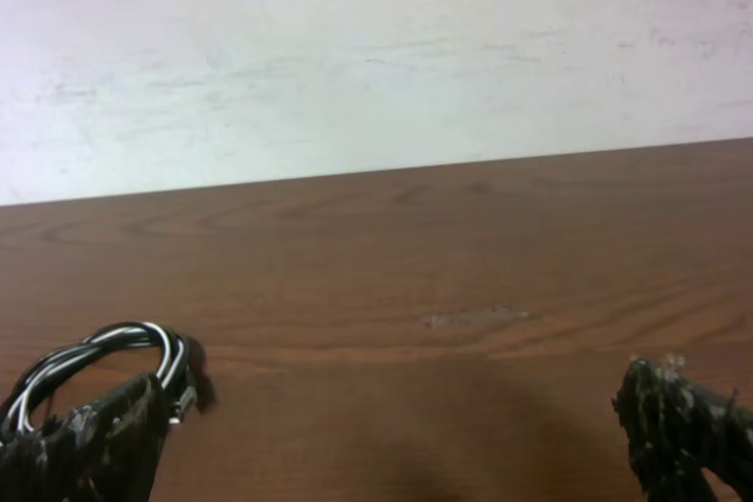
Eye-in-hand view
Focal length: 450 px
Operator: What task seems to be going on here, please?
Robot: Possibly picking up or moving a cable
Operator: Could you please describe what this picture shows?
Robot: A brown wood-grain surface beside a scuffed whitish area, with a coiled black and white cable at the left and two dark, rough-looking gripper fingers at the bottom corners.
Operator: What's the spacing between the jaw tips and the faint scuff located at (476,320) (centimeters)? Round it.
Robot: The faint scuff located at (476,320) is 27 centimetres away.
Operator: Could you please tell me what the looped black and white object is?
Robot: A coiled cable
